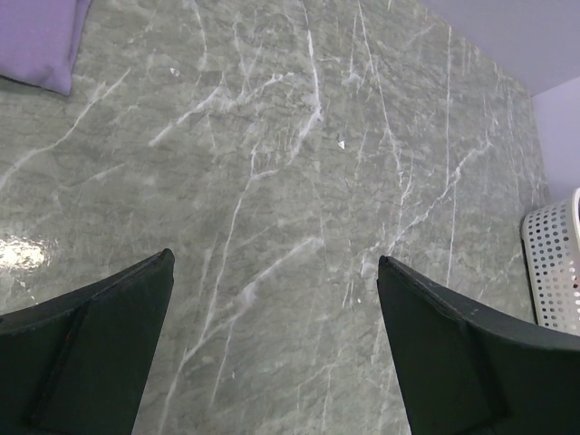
Which would the camera see as farther away: the point at x=504, y=353 or the point at x=323, y=343?
=> The point at x=323, y=343 is the farther one.
Which would the camera see as farther away: the point at x=43, y=77 or the point at x=309, y=275?
=> The point at x=309, y=275 is the farther one.
How far from the camera would you say the point at x=265, y=214 is? Answer in cm.
=> The point at x=265, y=214 sits about 29.7 cm away.
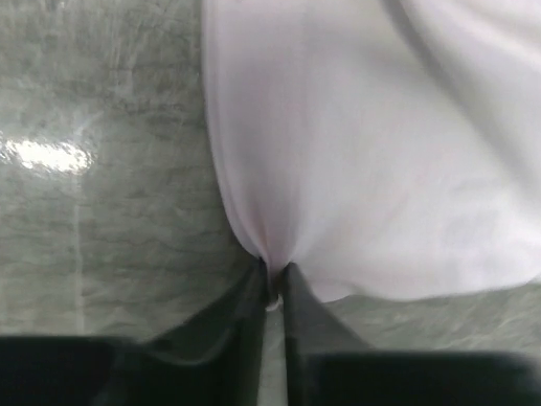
Which would the camera see as farther away: the point at x=535, y=40 or the point at x=104, y=1?
=> The point at x=535, y=40 is the farther one.
Which would the camera see as farther away: the point at x=413, y=363 or the point at x=110, y=158?
=> The point at x=110, y=158 is the farther one.
How far from the camera would you say the point at x=167, y=303 is? Answer in cm.
=> The point at x=167, y=303 sits about 14.8 cm away.
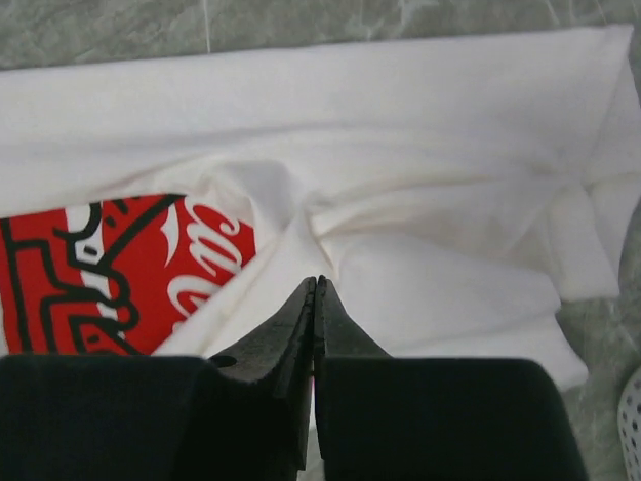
How far from the camera would you say the point at x=607, y=139 is? Answer in cm.
=> The point at x=607, y=139 sits about 24.2 cm away.
